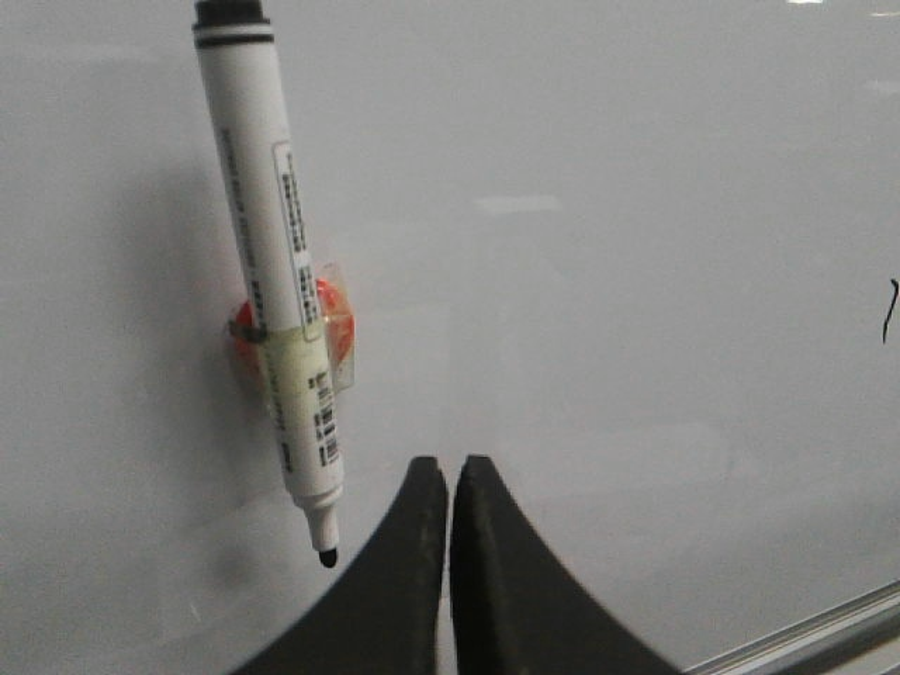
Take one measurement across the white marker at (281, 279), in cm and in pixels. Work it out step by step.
Real size ≈ 1.4 cm
Edges: (247, 286), (312, 274)
Apparent size = √((312 − 247)² + (286 − 274)²) = 66 px
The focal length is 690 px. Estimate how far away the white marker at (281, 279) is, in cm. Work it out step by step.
Depth = focal length × real size ÷ apparent size = 690 × 1.4 ÷ 66 = 14.6 cm
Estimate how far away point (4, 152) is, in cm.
15.1
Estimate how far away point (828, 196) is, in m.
0.267
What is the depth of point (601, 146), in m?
0.212
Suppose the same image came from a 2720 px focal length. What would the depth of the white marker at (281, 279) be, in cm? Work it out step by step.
Depth = focal length × real size ÷ apparent size = 2720 × 1.4 ÷ 66 = 57.7 cm
